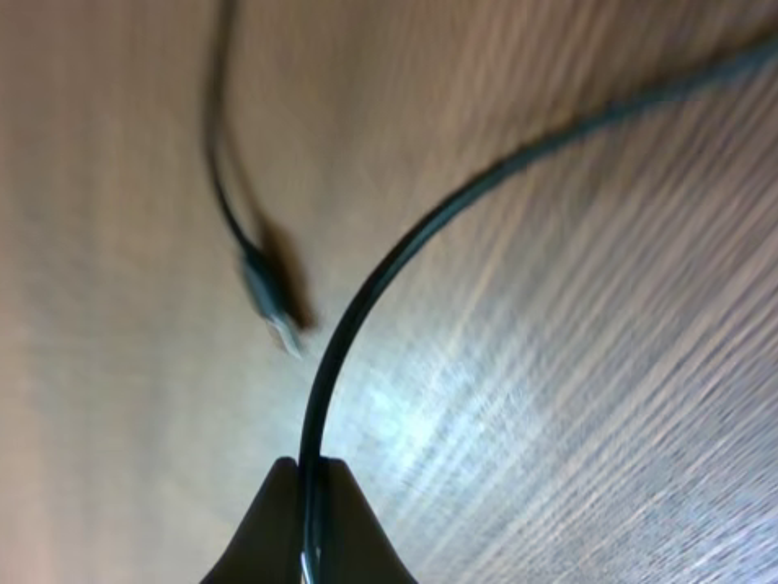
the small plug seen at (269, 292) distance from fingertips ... 3 inches.
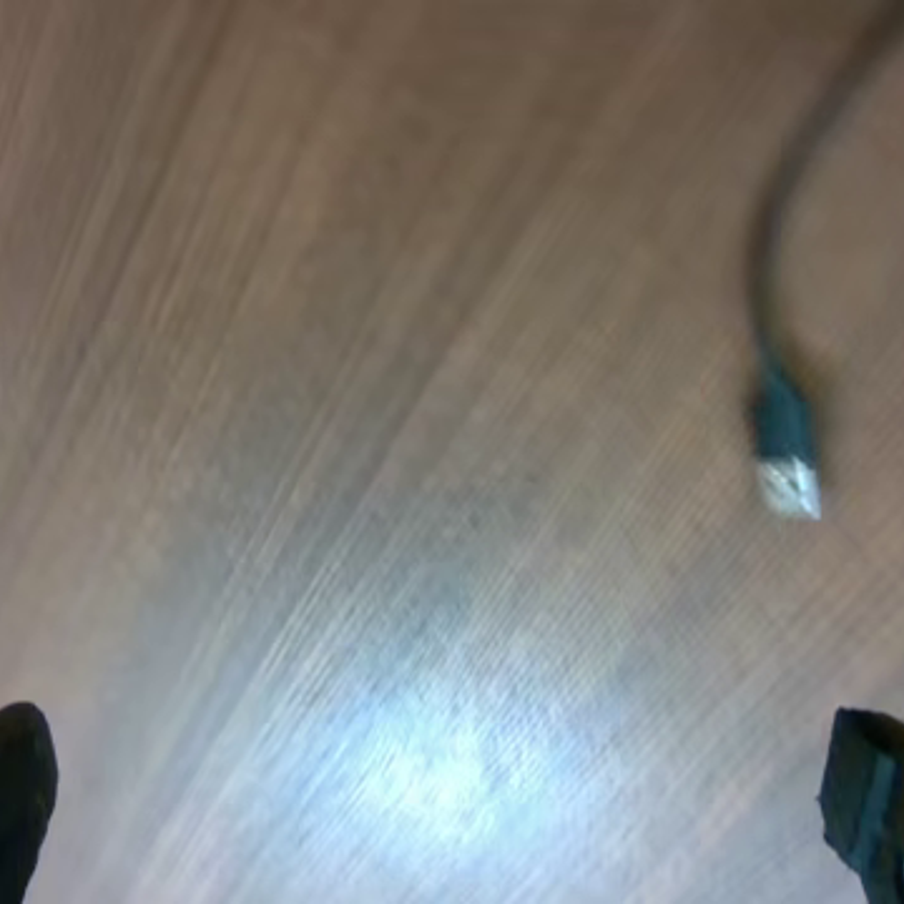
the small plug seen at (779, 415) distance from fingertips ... 5 inches.
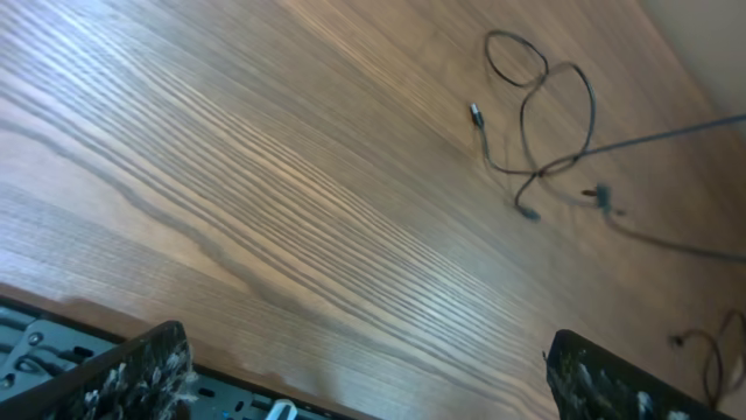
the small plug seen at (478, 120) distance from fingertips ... 17 inches.
